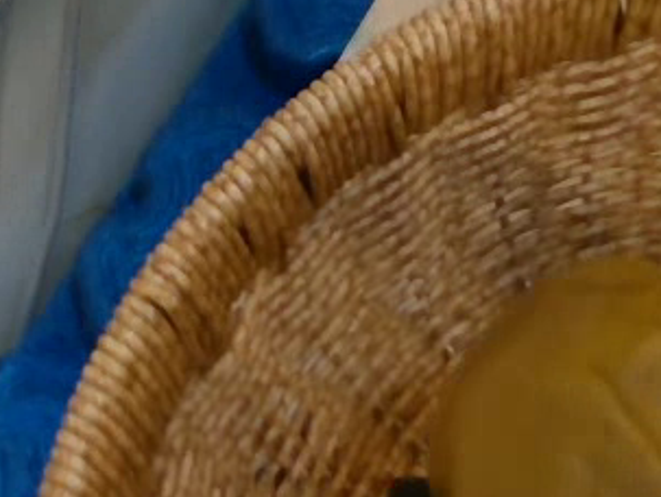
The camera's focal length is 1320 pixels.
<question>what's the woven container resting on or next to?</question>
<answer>Blue fabric</answer>
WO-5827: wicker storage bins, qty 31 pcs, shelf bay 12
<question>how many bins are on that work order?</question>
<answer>31 pcs</answer>
<question>Guess how far the point at x=40, y=7 is from the lens. Answer in centimeters.</question>
<answer>57.8 cm</answer>
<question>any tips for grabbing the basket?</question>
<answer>Grip it gently by the thick rim so the weave doesn't get crushed or snagged.</answer>
<question>How far off is the basket wall near x=317, y=336 from the point at x=352, y=415 (centimeters)?</question>
<answer>1.9 cm</answer>
<question>distance camera the basket wall near x=317, y=336
Answer in centimeters.</question>
<answer>25.6 cm</answer>
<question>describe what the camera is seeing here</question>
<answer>A close-up of a tan woven basket with a blurry yellowish-brown object at the lower right, and blue fabric and a pale grey area behind the rim.</answer>
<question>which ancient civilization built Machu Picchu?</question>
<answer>The Inca built Machu Picchu in the 15th century.</answer>
